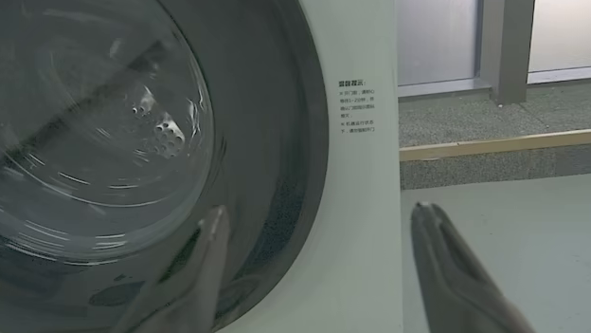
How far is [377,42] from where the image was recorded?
1.197ft

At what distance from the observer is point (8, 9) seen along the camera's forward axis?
40.7 centimetres

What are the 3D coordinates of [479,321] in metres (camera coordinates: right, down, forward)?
(0.030, 0.026, 0.076)

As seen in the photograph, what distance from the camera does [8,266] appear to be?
47.1 cm

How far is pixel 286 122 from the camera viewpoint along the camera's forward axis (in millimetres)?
362

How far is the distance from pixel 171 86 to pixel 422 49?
107.5cm

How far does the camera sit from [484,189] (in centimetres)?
114.3

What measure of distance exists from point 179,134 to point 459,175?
0.875m

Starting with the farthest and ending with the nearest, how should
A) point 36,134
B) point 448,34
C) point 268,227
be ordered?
point 448,34 > point 36,134 > point 268,227

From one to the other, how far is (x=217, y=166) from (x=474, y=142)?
2.803 ft

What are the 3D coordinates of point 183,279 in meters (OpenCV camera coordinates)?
(-0.020, 0.020, 0.087)

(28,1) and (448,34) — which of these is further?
(448,34)

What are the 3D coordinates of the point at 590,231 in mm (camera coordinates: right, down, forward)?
(614, 135, 939)

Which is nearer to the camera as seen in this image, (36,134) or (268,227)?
(268,227)

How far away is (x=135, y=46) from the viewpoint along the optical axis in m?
0.408

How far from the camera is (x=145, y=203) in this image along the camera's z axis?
478 millimetres

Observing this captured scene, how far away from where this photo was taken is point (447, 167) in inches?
44.82

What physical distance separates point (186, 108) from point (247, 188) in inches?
3.79

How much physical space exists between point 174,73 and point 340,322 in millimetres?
304

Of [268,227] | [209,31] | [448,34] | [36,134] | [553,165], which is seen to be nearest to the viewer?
[209,31]

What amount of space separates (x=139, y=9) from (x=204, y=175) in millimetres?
153

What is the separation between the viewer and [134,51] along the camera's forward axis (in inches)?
16.25
